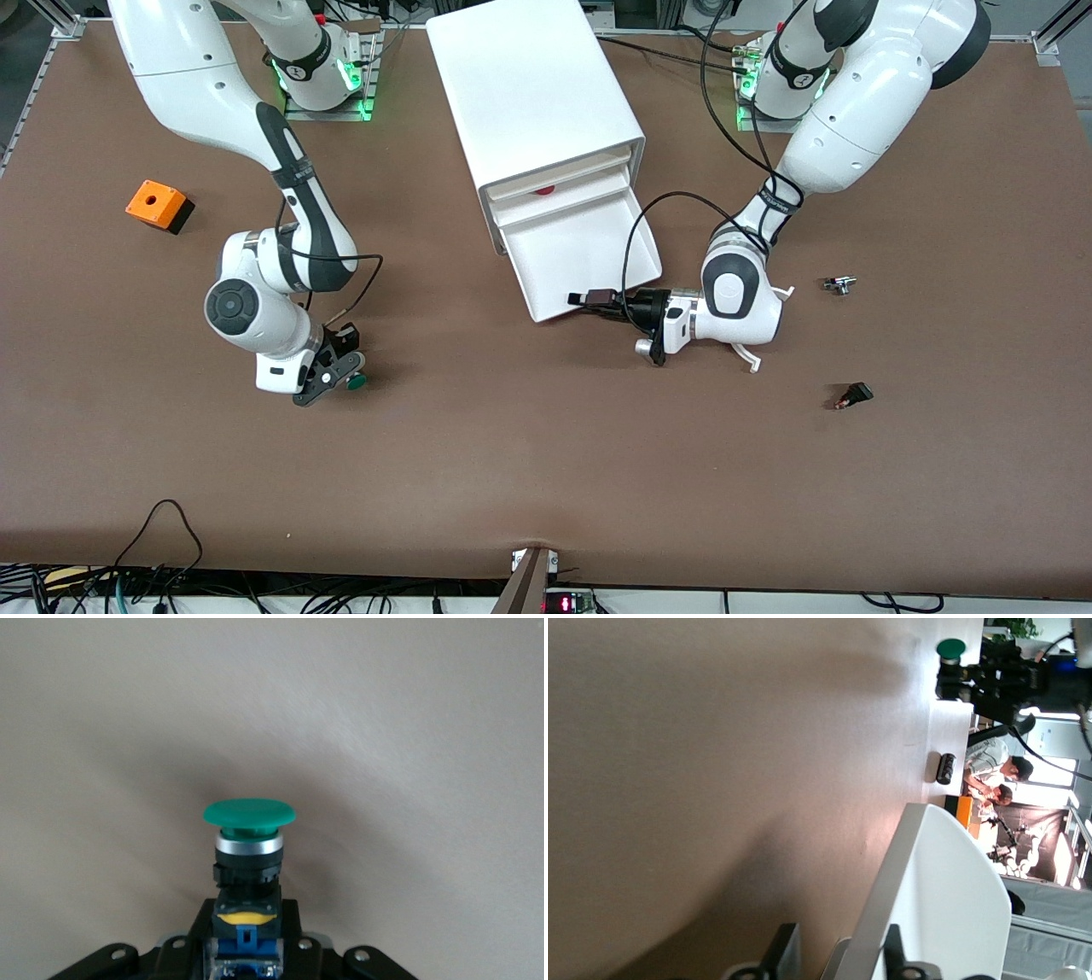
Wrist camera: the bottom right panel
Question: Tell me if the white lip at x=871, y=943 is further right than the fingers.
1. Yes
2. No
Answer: 1.

